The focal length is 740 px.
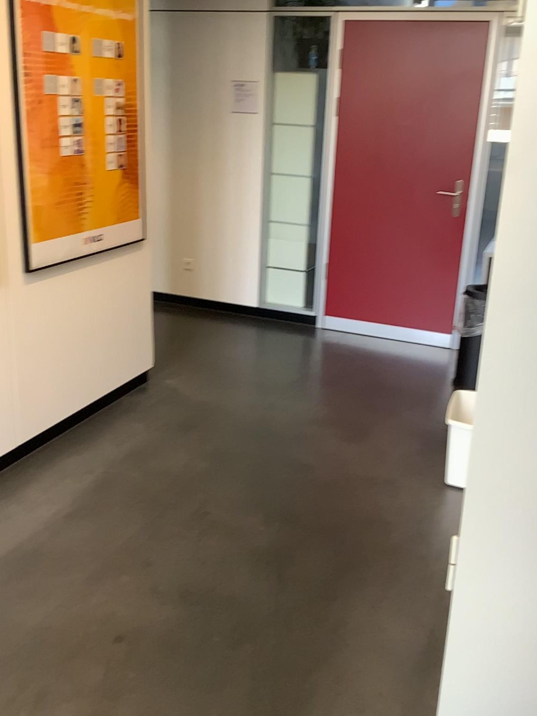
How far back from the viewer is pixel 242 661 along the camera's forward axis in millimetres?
2258

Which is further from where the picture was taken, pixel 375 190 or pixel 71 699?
pixel 375 190

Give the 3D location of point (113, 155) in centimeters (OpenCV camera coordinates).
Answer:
(-75, -98, 357)

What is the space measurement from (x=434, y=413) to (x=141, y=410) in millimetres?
1562

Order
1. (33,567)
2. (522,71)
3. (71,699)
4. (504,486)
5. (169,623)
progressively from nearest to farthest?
(522,71)
(504,486)
(71,699)
(169,623)
(33,567)

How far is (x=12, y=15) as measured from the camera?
2.80 metres

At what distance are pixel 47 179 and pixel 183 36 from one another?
2.19 metres

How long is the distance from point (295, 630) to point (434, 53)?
3699 millimetres

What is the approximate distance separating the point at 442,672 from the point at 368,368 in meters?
3.46

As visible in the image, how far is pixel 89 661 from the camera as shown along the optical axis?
7.31ft

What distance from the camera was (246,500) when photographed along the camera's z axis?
3.12 m

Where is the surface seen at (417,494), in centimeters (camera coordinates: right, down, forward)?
(64, 58, 323)

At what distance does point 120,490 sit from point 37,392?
632 millimetres

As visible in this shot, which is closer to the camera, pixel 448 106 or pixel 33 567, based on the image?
pixel 33 567

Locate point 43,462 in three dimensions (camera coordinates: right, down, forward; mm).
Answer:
(-996, 461, 3348)

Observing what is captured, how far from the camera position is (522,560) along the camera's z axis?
1050 millimetres

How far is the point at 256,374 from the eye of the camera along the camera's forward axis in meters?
4.40

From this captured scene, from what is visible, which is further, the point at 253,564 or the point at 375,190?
the point at 375,190

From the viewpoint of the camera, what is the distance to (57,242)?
10.9ft

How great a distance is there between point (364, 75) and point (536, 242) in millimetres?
4238

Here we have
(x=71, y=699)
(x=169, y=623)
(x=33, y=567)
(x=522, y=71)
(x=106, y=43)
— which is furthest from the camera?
(x=106, y=43)

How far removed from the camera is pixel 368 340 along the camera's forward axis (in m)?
4.96

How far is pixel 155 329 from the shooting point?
15.8 feet
